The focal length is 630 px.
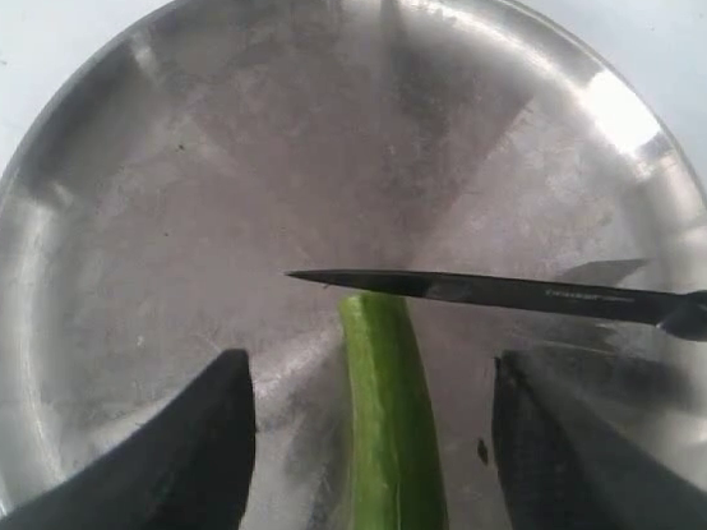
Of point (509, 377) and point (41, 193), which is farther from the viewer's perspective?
point (41, 193)

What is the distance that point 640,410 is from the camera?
8.92 inches

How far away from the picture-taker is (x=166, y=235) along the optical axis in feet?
0.719

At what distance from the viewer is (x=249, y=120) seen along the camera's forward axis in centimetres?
23.5

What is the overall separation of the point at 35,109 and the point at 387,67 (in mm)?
132

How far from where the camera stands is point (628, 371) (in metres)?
0.230

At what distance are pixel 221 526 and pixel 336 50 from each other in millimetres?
194

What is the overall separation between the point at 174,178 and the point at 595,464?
182mm

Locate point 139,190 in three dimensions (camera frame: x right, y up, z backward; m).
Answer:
(-0.075, 0.026, -0.222)

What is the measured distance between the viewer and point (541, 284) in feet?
0.731

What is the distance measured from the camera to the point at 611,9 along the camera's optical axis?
0.296 meters

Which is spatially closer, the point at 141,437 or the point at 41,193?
the point at 141,437

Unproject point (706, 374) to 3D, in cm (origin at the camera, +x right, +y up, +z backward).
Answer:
(12.8, -3.9, -22.9)

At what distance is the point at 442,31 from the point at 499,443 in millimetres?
188

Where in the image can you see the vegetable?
[396, 441]

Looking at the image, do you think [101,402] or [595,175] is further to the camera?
[595,175]

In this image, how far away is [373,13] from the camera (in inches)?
9.90

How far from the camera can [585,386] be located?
0.748 feet
